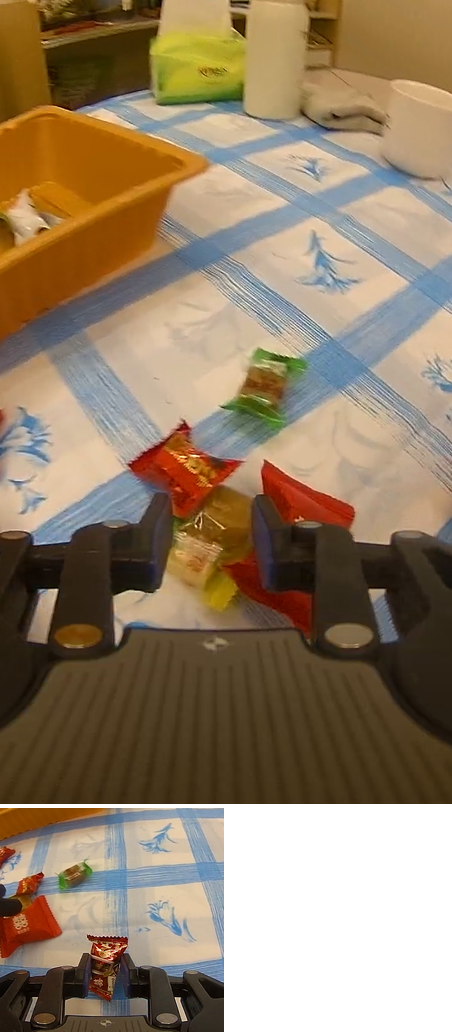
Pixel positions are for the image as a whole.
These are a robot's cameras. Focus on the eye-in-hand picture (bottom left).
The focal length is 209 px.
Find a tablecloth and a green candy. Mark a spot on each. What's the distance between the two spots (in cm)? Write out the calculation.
Tablecloth: at (190, 888), depth: about 21.5 cm
Green candy: at (75, 876), depth: about 23.6 cm
Gap in the image plane: about 12.8 cm
Depth gap = 23.6 - 21.5 = 2.1 cm
Distance = sqrt(gap in the image plane^2 + depth gap^2) = sqrt(12.8^2 + 2.1^2) = 13.0 cm
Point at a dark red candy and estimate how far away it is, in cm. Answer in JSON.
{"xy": [106, 964], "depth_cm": 14.2}
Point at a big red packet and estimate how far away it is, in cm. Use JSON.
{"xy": [26, 929], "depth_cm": 19.9}
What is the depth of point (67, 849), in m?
0.285
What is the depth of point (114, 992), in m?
0.176
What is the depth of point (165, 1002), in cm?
6.6
